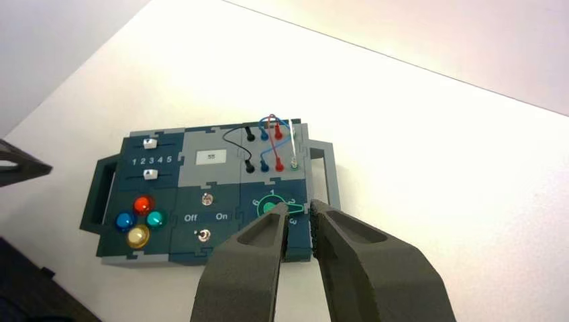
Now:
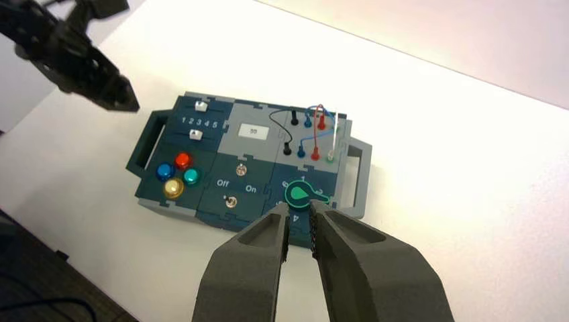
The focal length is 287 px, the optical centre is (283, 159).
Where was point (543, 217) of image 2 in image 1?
[551, 229]
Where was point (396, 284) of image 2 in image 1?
on the gripper
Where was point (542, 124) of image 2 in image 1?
[544, 132]
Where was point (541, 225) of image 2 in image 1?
[549, 237]
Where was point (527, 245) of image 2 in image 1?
[535, 258]
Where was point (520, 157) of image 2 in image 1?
[523, 166]
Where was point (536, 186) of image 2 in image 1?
[541, 196]
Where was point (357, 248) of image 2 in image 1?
on the gripper
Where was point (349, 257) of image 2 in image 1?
on the gripper
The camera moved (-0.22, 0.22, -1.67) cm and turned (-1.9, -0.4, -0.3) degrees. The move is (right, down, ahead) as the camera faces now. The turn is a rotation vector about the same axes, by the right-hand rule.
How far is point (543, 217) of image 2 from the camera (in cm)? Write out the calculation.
Match in image 1: (551, 229)
Lens distortion: small
With the camera's turn undone = (551, 229) rotated by (1.9, 0.4, 0.3) degrees = (552, 221)
Disparity in x = 552 − 543 = 9 px, too small to triangulate
Depth by eye ≈ 48.1 cm
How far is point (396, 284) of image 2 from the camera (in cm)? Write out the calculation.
Match in image 1: it moves with the camera, so can't triangulate
Depth by eye ≈ 7.1 cm
